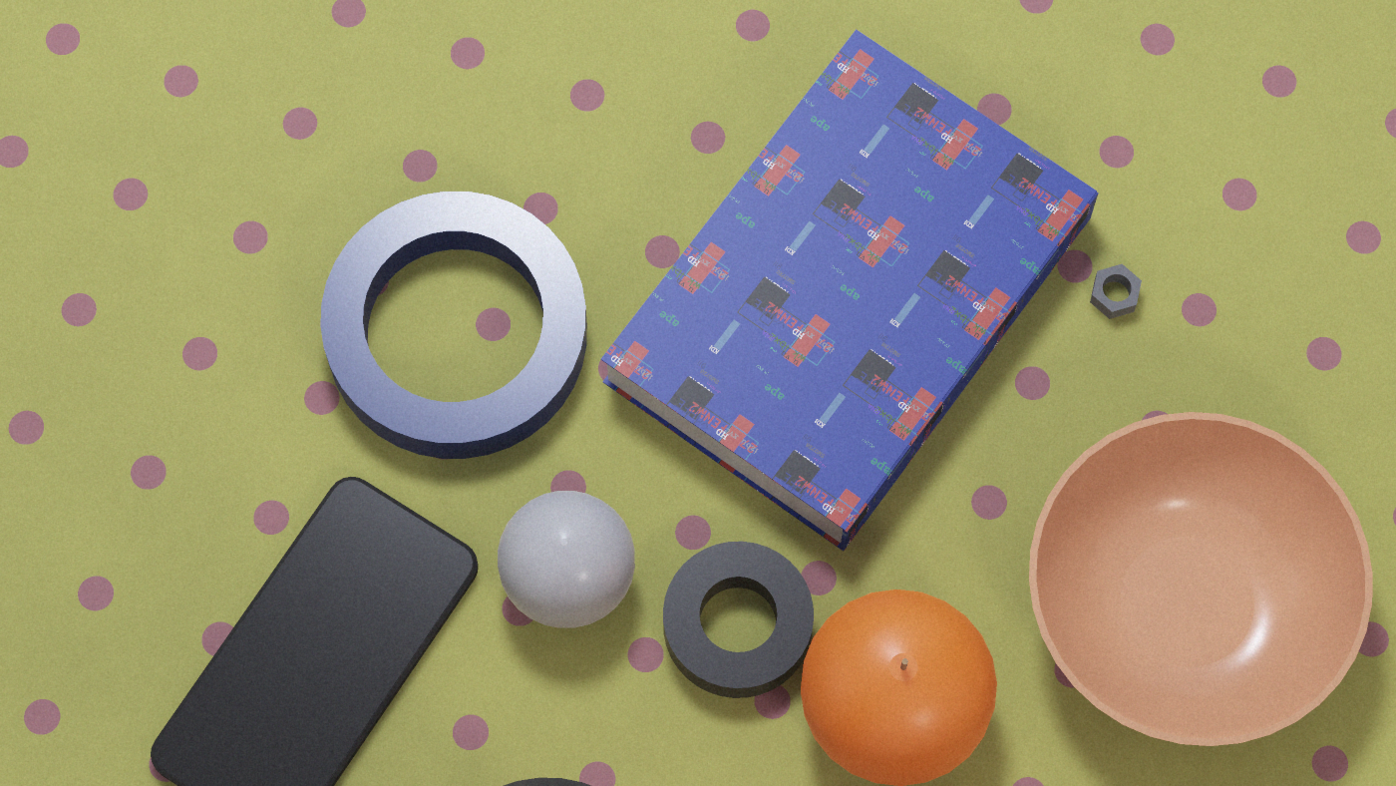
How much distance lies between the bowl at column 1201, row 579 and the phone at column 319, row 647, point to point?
Roughly 37 centimetres.

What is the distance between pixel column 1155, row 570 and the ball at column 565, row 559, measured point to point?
Roughly 25 centimetres.

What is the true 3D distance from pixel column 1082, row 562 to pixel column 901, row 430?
Roughly 9 centimetres.

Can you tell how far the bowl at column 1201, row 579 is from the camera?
Roughly 153 centimetres.

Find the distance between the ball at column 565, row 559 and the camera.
Roughly 148 centimetres.

